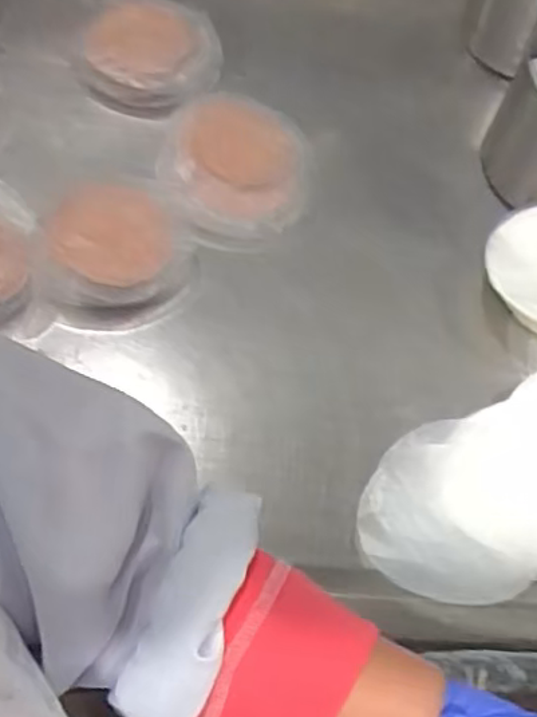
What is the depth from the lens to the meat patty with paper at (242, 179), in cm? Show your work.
Edges: (230, 93), (230, 247)
Actual size parallel to the image plane ~ 13.1 cm
Apparent size = 247 - 93 = 154 px
Focal length ~ 810 px
Depth = focal length * actual size / apparent size = 810 * 13.1 / 154 = 68.9 cm
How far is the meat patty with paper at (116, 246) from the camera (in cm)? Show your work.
Edges: (38, 255), (194, 255)
Actual size parallel to the image plane ~ 12.4 cm
Apparent size = 194 - 38 = 156 px
Depth = focal length * actual size / apparent size = 810 * 12.4 / 156 = 64.4 cm
